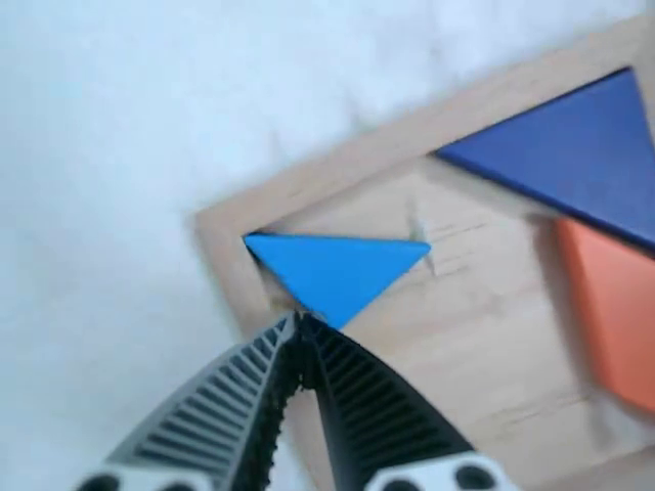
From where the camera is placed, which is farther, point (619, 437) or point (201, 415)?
point (619, 437)

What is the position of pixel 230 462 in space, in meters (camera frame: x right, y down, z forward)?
(-0.017, 0.037, 0.080)

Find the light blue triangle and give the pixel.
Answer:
(333,272)

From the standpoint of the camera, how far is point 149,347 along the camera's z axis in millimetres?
130

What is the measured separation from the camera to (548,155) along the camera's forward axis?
0.11 metres

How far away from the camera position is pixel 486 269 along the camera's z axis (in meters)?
0.12

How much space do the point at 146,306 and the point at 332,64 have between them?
0.08 metres

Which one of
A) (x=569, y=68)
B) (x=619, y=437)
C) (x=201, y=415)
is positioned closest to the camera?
(x=201, y=415)

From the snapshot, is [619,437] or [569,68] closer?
[569,68]

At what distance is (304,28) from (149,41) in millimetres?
39

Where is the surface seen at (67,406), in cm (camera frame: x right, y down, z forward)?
(-7.5, 4.6, 13.4)

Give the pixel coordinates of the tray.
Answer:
(218, 255)

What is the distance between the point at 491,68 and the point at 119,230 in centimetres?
10.5

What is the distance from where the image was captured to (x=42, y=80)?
11.8cm

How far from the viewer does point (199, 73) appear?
0.383 feet

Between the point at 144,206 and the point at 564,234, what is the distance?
109 mm

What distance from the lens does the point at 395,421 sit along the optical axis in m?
0.09

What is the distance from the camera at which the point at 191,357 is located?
13.0 cm

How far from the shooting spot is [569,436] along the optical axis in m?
0.13
